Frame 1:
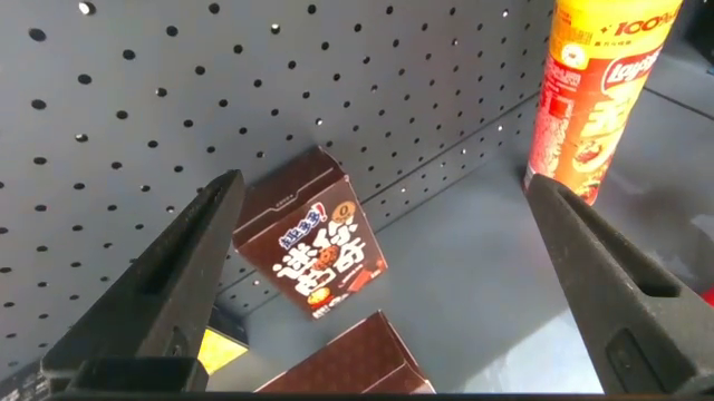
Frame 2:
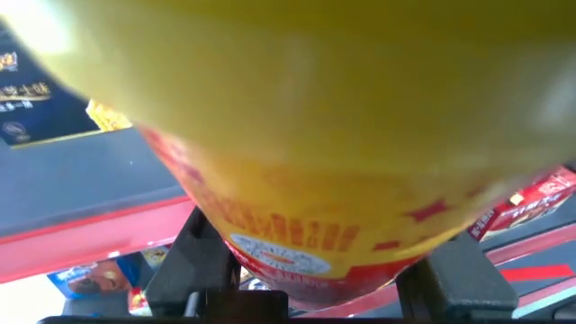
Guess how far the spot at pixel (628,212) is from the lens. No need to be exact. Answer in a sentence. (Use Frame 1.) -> Measured from the camera, the spot at pixel (628,212) is 13 inches away.
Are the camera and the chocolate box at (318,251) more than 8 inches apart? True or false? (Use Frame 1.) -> True.
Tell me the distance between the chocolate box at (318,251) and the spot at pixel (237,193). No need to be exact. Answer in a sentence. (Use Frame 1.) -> The estimated distance from the spot at pixel (237,193) to the chocolate box at (318,251) is 7 inches.
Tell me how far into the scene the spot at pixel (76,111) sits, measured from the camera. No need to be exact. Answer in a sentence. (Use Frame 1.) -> In camera coordinates, the spot at pixel (76,111) has a depth of 8 inches.
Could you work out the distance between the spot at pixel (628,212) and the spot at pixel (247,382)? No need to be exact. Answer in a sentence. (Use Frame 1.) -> The distance of the spot at pixel (628,212) from the spot at pixel (247,382) is about 15 inches.
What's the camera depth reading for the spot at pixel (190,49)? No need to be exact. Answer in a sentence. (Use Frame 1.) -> The picture puts the spot at pixel (190,49) at a depth of 8 inches.
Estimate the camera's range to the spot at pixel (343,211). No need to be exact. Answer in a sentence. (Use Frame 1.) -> In camera coordinates, the spot at pixel (343,211) has a depth of 11 inches.
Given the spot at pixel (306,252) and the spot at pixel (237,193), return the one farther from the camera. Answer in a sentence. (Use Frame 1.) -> Of the spot at pixel (306,252) and the spot at pixel (237,193), the more distant from the viewpoint is the spot at pixel (306,252).
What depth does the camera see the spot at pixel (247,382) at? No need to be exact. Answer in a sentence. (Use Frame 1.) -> Relative to the camera, the spot at pixel (247,382) sits at a depth of 13 inches.
